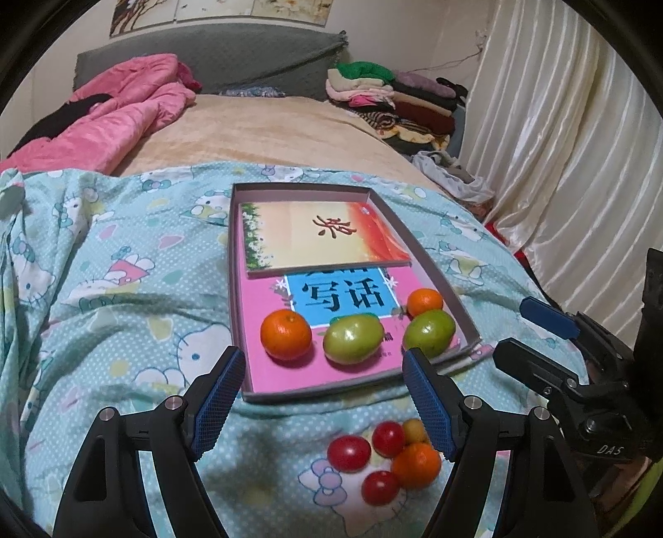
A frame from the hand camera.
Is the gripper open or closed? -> The gripper is open, with a wide gap between its jaws.
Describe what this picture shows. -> A black gripper with blue pads reaches over a bed with a blue cartoon-print sheet, where small round fruits or vegetables lie in and in front of a shallow box, with folded clothes and a pale curtain behind.
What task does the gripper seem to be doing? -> Moving small produce into or out of a box
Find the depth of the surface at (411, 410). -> 0.194 m
